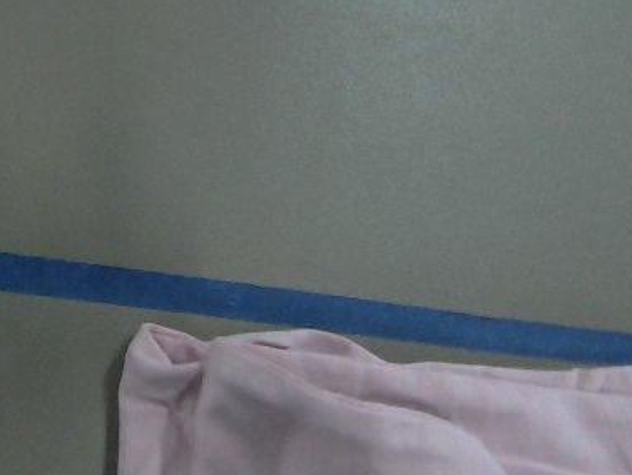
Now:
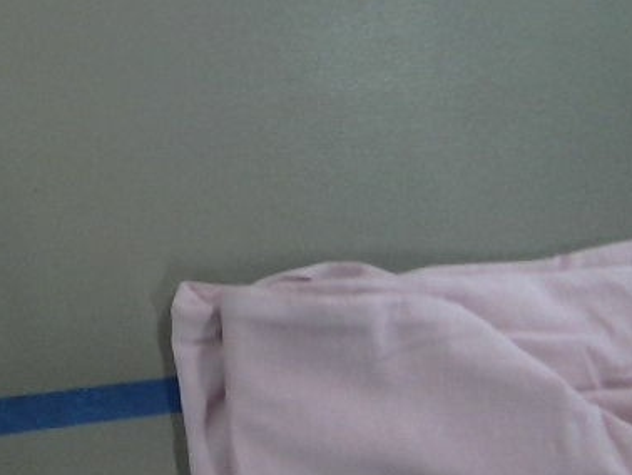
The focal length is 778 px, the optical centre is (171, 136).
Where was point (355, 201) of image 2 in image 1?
[259, 119]
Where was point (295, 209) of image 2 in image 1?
[190, 112]
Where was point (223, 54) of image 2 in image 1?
out of view
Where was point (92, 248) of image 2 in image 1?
out of view
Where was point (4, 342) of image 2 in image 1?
out of view
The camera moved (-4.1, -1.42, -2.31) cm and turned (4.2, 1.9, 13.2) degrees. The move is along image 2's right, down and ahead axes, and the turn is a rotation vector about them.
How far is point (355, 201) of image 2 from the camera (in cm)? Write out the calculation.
Same point in image 1: (259, 119)
Lens distortion: small
Corrected for the turn = (259, 119) rotated by (-4.2, -1.9, -13.2) degrees = (234, 159)
Parallax in x = 234 - 355 = -121 px
Pixels from centre = 234 - 171 = 63 px
Depth = (focal length * move right - pixels from centre * move ahead) / parallax = (778 * (-4.1) - 63 * (-2.31)) / (-121) = (-3189.8 - (-145.53)) / (-121) = -3044.27 / (-121) = 25.2 cm
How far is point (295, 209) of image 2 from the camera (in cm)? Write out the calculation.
Same point in image 1: (190, 112)
Lens distortion: small
Corrected for the turn = (190, 112) rotated by (-4.2, -1.9, -13.2) degrees = (165, 168)
Parallax in x = 165 - 295 = -130 px
Pixels from centre = 165 - 171 = -6 px
Depth = (focal length * move right - pixels from centre * move ahead) / parallax = (778 * (-4.1) - (-6) * (-2.31)) / (-130) = (-3189.8 - 13.86) / (-130) = -3203.66 / (-130) = 24.6 cm
